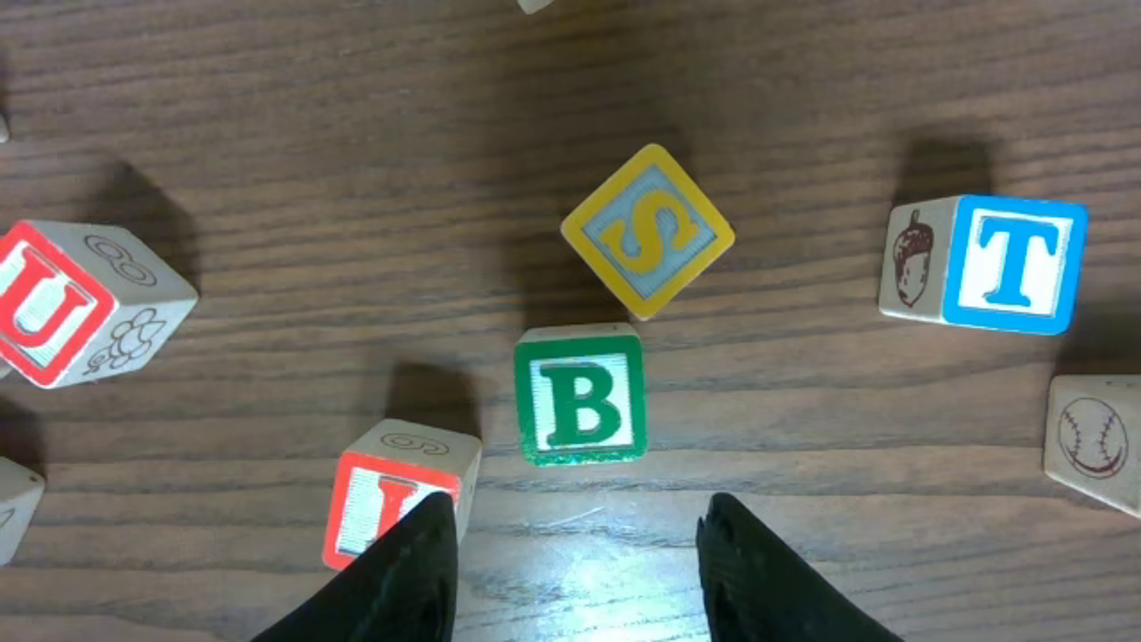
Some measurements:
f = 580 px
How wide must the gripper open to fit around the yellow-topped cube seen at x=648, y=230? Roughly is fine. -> 3cm
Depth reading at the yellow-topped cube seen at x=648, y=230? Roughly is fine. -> 13cm
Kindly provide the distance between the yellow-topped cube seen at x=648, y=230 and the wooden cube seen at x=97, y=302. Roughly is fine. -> 13cm
